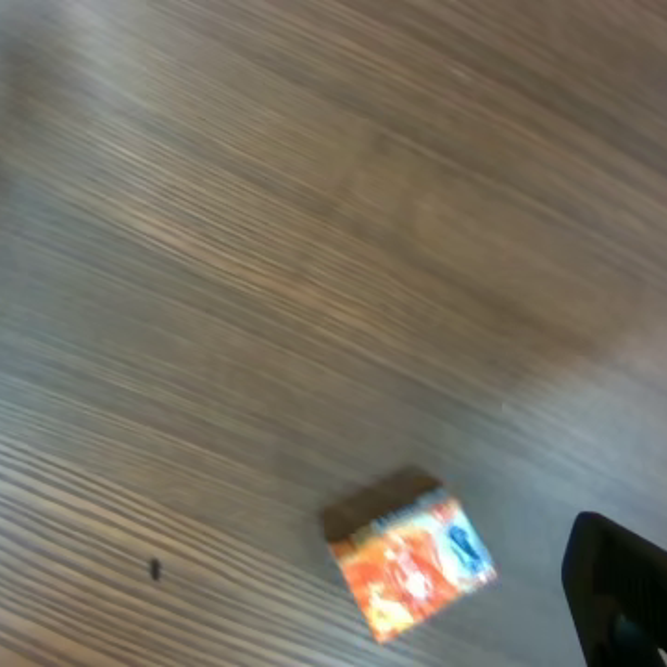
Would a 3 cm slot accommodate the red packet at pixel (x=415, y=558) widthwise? No.
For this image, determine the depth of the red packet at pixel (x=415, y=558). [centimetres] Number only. 30.6
